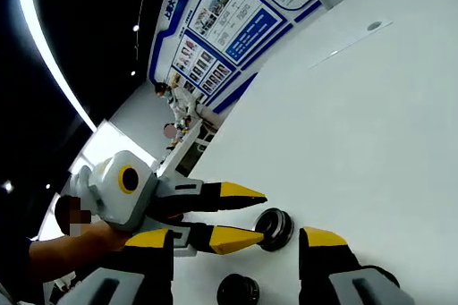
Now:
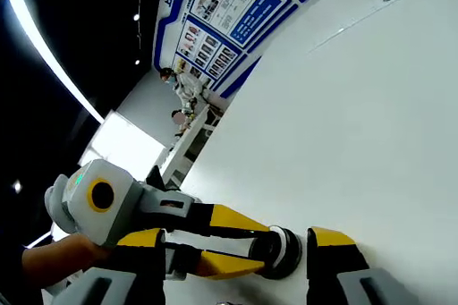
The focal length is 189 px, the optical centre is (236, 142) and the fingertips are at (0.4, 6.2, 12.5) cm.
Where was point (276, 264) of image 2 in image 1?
[275, 234]
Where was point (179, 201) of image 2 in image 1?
[191, 184]
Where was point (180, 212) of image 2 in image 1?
[194, 191]
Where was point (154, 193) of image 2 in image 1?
[167, 182]
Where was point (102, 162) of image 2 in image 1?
[127, 153]
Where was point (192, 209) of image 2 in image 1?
[204, 188]
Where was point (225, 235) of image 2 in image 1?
[232, 207]
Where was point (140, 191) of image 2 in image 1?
[156, 182]
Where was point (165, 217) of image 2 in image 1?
[180, 198]
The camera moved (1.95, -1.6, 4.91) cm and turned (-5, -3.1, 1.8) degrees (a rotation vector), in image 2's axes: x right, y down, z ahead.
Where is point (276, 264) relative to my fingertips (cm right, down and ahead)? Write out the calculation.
Match in image 1: (275, 234)
Lens distortion: too large to triangulate
Estimated depth ≈ 10.7 cm
Right of the camera ≈ 2.8 cm
Down from the camera ≈ 8.3 cm
Offset = (right, down, depth) - fingertips = (2.8, 8.3, 10.7) - (0.4, 6.2, 12.5) = (2.4, 2.1, -1.8) cm
Between the fingers? no
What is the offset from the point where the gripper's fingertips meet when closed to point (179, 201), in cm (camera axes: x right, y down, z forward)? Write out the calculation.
Match in image 1: (191, 184)
Lens distortion: too large to triangulate
Estimated depth ≈ 15.6 cm
Right of the camera ≈ -5.0 cm
Down from the camera ≈ 5.3 cm
Offset = (right, down, depth) - fingertips = (-5.0, 5.3, 15.6) - (0.4, 6.2, 12.5) = (-5.4, -0.9, 3.1) cm
Between the fingers? no
